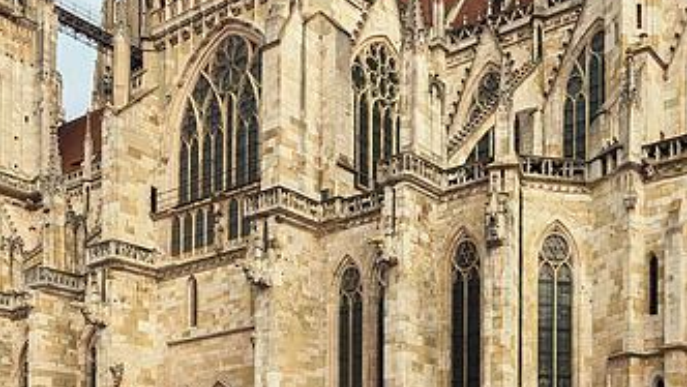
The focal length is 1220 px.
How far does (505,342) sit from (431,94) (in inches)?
303

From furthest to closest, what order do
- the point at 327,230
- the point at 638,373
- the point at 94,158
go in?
the point at 94,158 → the point at 327,230 → the point at 638,373

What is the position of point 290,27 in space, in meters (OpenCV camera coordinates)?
(-1.59, -5.01, 37.23)

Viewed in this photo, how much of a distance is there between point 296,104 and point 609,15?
9564 mm

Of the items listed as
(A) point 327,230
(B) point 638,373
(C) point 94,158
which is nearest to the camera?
(B) point 638,373

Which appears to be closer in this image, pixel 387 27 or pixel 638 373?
pixel 638 373

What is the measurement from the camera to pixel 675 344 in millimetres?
29626

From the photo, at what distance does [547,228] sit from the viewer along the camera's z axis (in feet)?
104

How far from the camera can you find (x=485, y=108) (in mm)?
39370

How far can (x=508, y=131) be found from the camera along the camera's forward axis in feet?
105

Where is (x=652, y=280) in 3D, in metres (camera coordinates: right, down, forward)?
(7.85, 2.20, 30.88)

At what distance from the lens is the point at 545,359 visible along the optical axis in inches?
1232

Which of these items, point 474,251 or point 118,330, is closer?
point 474,251

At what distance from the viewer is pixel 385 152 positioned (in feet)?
131

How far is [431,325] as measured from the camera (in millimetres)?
32998

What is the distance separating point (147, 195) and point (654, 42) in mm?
17766

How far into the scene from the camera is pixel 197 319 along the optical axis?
39.3 m

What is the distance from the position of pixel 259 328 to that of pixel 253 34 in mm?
10619

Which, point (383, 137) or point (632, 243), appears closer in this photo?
point (632, 243)

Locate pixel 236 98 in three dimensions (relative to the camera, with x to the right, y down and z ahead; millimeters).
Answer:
(-3519, -3143, 40596)

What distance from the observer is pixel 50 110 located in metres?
56.9

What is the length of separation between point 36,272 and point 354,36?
1419cm

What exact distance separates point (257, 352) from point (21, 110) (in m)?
28.7
